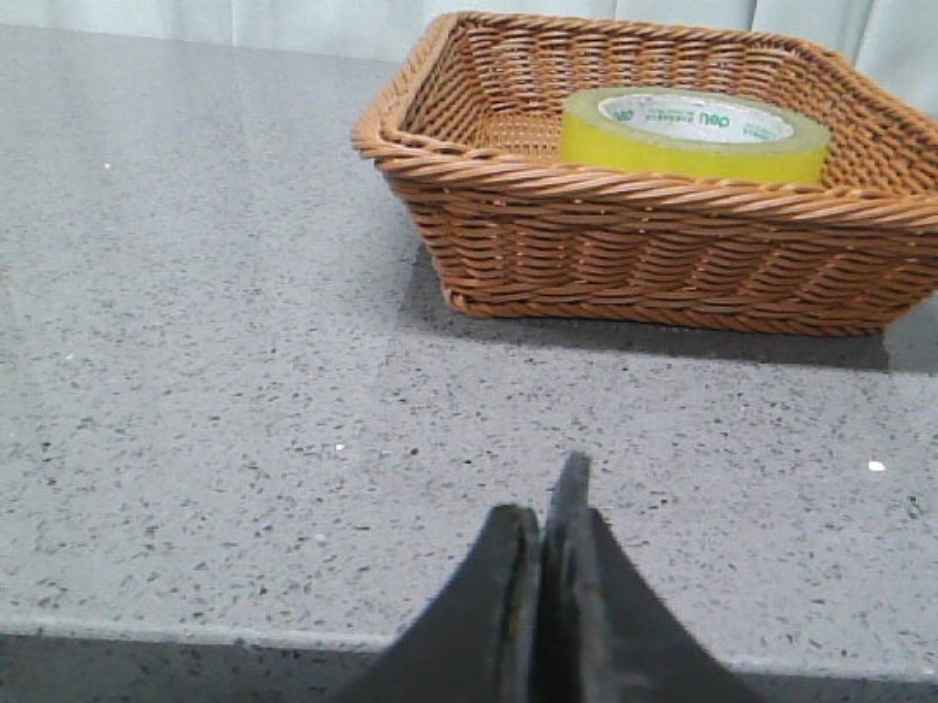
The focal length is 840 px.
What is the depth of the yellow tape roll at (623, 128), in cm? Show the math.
Real span ≈ 10.3 cm
Edges: (564, 121), (826, 146)
Apparent span = √((826 - 564)² + (146 - 121)²) = 263 px
Depth = focal length · real span / apparent span = 840 · 10.3 / 263 = 32.9 cm
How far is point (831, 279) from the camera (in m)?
0.297
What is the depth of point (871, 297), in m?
0.309
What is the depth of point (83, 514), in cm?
20.8
